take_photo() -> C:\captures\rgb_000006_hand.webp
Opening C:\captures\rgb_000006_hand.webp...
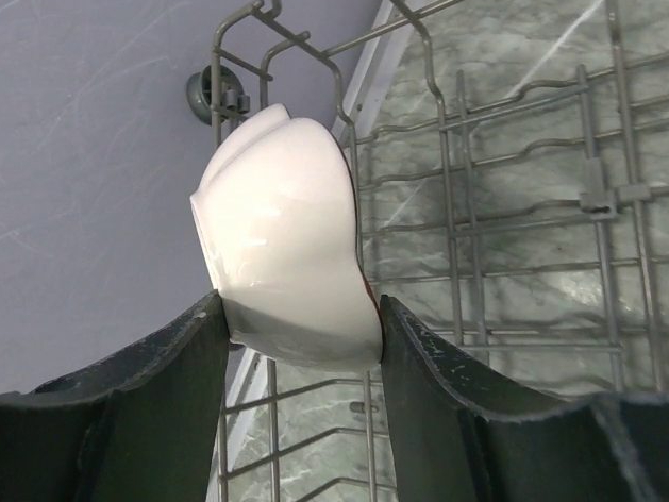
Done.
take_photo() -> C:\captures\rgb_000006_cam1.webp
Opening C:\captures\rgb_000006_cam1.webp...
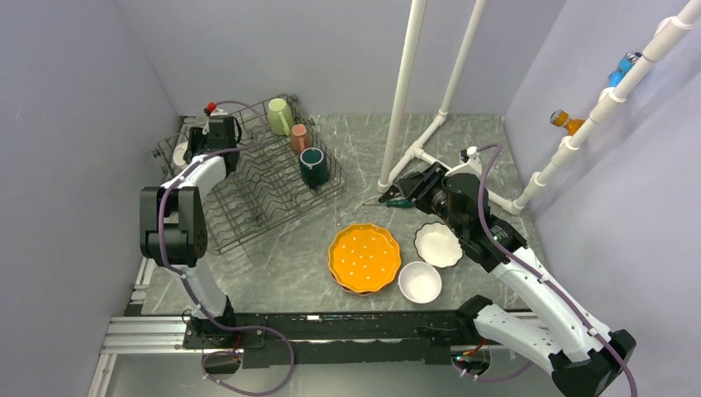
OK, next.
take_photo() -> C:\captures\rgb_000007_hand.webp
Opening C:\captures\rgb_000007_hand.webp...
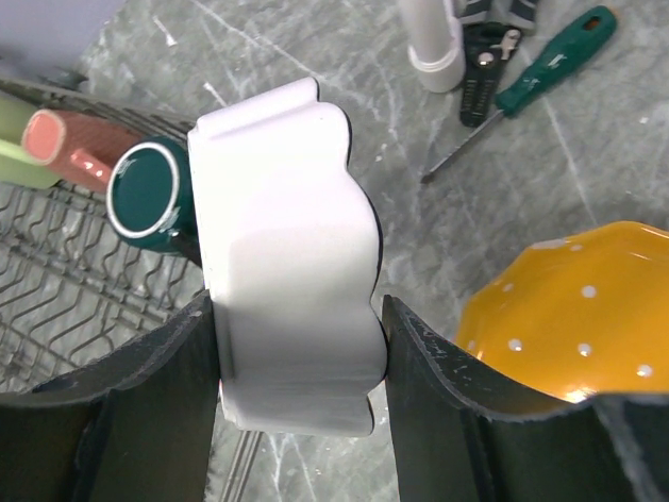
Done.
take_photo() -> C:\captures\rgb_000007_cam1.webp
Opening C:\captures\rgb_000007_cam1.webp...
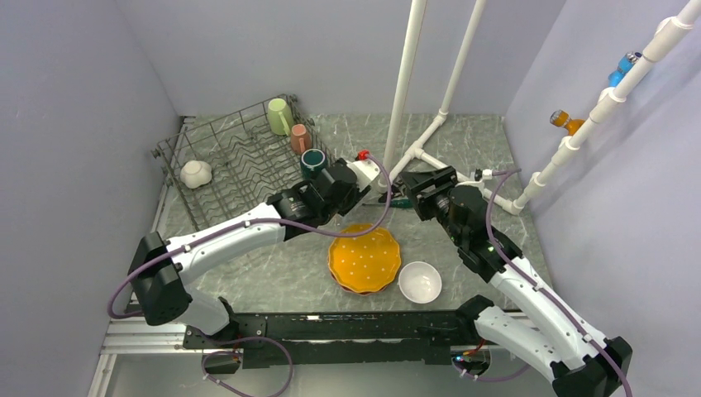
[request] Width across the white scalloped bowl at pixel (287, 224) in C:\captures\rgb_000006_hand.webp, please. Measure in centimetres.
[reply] 4 centimetres
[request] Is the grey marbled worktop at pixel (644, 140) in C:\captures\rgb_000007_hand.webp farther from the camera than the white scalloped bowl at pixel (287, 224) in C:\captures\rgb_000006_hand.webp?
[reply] Yes
